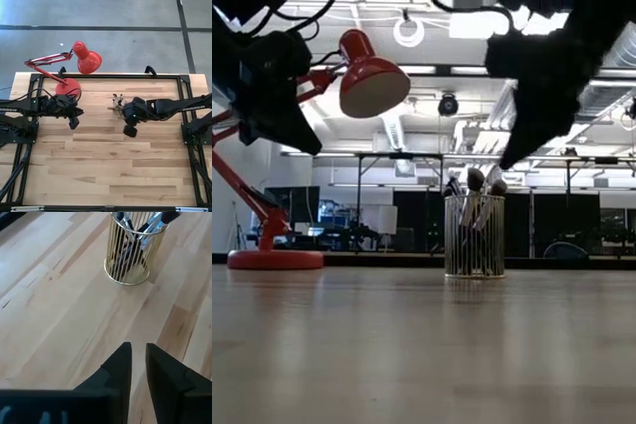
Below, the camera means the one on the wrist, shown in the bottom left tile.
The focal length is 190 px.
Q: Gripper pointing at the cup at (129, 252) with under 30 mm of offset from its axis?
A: no
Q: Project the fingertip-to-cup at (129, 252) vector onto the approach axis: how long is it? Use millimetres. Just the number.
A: 185
